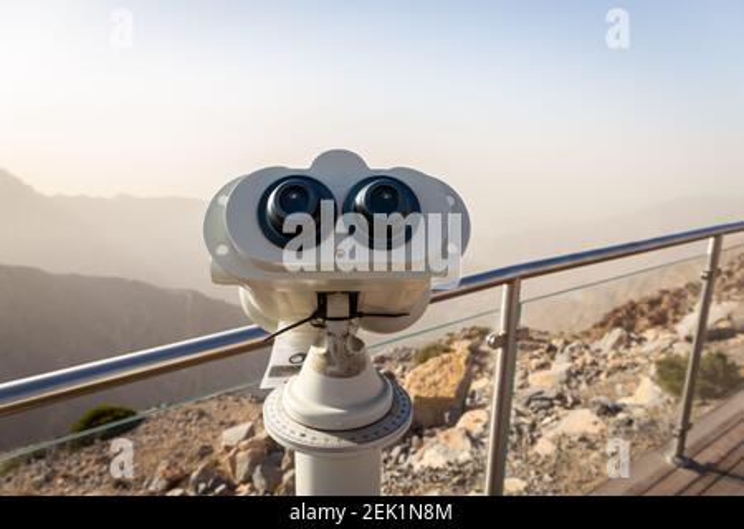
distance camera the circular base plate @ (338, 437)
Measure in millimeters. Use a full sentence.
Along the camera's viewing axis, the circular base plate @ (338, 437) is 1149 mm out.
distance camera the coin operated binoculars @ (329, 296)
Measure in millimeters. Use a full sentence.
Along the camera's viewing axis, the coin operated binoculars @ (329, 296) is 1175 mm out.
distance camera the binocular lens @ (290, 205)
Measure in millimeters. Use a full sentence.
Along the camera's viewing axis, the binocular lens @ (290, 205) is 1048 mm out.
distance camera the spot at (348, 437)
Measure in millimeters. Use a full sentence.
Along the camera's viewing axis, the spot at (348, 437) is 1147 mm out.
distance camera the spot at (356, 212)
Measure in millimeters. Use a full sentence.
Along the camera's viewing axis, the spot at (356, 212) is 1052 mm out.
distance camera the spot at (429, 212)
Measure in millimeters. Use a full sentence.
Along the camera's viewing axis, the spot at (429, 212) is 1078 mm out.
